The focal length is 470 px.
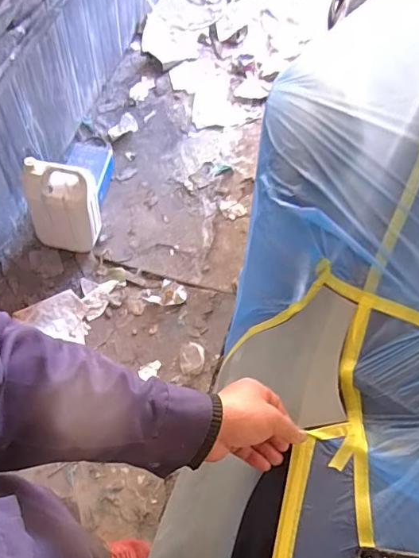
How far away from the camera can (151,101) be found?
7.659 ft

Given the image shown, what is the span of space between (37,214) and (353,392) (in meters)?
1.381

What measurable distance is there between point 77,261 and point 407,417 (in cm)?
148.6

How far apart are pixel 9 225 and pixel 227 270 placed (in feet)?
2.825

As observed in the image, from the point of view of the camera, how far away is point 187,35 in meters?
2.621

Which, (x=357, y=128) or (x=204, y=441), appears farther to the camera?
(x=357, y=128)

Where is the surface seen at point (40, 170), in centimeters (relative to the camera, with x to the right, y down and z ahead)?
(-57.1, -33.6, 160.5)

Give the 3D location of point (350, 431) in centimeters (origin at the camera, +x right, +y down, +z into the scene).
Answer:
(16.0, 18.3, 53.4)

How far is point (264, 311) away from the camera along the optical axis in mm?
739

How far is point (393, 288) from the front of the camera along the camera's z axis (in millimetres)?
584

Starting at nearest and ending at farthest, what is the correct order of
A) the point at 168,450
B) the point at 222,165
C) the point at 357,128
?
1. the point at 168,450
2. the point at 357,128
3. the point at 222,165

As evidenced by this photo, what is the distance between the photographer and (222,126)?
2329mm

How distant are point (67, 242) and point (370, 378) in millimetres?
1434

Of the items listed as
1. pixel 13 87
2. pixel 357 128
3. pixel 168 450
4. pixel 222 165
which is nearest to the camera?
pixel 168 450

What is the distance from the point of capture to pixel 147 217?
6.428 ft

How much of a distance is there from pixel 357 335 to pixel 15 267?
1505 millimetres

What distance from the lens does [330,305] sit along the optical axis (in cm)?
62.7

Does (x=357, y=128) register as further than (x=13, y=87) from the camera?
No

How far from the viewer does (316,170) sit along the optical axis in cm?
66.3

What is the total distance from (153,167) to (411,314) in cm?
174.1

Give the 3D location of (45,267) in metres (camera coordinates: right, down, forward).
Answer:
(-0.637, -0.019, 1.795)

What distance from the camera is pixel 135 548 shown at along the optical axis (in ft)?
3.921
